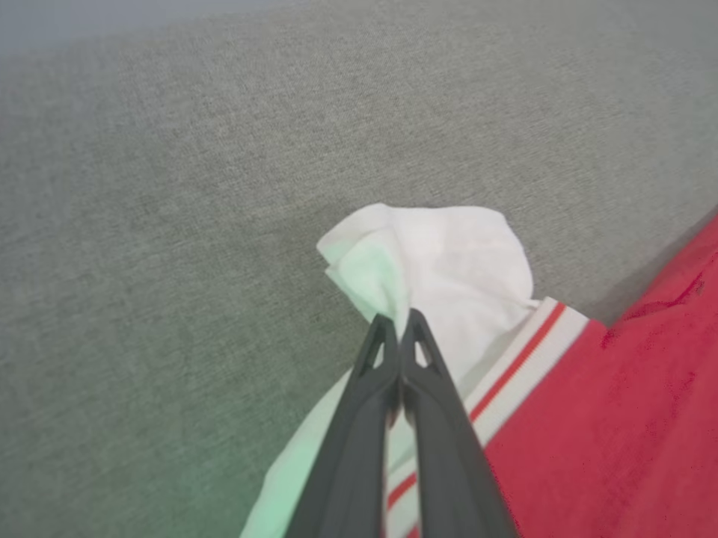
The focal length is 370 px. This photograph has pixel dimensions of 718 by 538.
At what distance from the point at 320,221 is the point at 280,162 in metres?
0.030

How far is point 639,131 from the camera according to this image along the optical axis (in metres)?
0.200

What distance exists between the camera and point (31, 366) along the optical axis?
122 mm

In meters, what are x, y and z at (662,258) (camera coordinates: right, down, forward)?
(0.161, -0.005, 0.175)

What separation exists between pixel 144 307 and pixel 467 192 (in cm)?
13.4

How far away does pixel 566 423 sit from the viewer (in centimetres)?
14.3

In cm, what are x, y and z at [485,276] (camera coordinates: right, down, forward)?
(5.2, 0.3, 14.6)

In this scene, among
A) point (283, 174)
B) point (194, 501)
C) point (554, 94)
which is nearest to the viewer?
point (194, 501)

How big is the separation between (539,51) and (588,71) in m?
0.036

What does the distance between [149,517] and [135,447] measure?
21mm

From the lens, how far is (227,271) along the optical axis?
0.138 meters

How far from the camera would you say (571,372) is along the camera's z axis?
148 mm

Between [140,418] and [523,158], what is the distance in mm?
190

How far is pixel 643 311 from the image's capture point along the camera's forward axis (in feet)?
0.538

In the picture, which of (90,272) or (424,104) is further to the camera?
(424,104)

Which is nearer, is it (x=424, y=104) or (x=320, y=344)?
(x=320, y=344)

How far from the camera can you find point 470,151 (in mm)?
171

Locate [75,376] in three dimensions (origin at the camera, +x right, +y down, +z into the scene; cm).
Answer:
(-8.8, 3.4, 12.3)

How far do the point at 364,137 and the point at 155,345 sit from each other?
0.374 ft

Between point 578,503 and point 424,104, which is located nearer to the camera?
point 578,503

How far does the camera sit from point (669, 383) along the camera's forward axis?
0.154 metres

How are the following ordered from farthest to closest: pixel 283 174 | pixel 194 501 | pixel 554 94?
pixel 554 94, pixel 283 174, pixel 194 501

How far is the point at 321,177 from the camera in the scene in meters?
0.154
